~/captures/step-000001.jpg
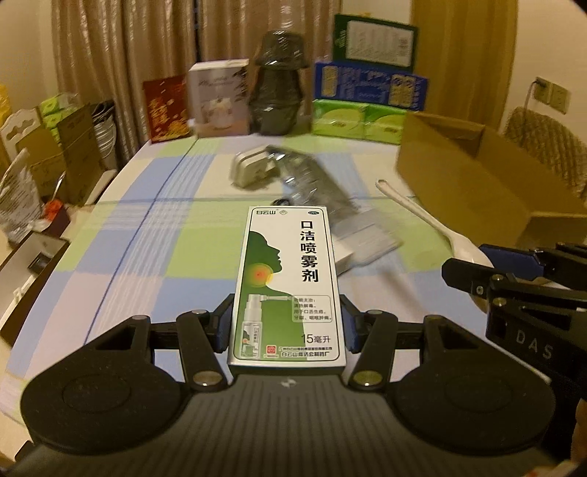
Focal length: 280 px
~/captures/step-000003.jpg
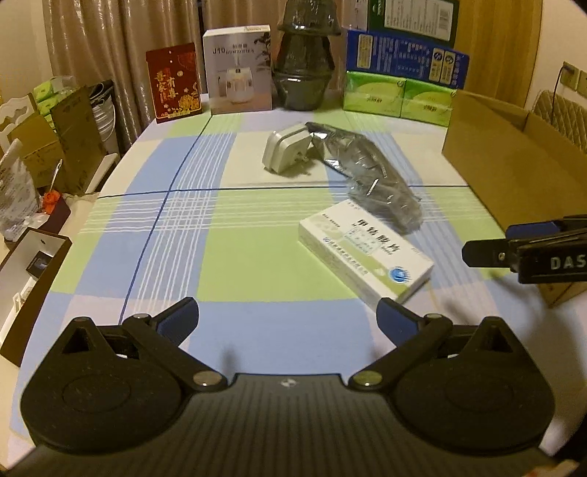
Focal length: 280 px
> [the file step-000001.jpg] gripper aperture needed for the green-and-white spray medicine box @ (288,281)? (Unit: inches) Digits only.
2.0
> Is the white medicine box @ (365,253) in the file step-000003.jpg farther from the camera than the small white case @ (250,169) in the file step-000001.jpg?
no
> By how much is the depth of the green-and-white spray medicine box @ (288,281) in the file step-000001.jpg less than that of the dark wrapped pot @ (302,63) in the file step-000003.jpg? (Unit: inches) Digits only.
12.3
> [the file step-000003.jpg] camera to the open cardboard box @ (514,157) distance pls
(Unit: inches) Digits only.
9.6
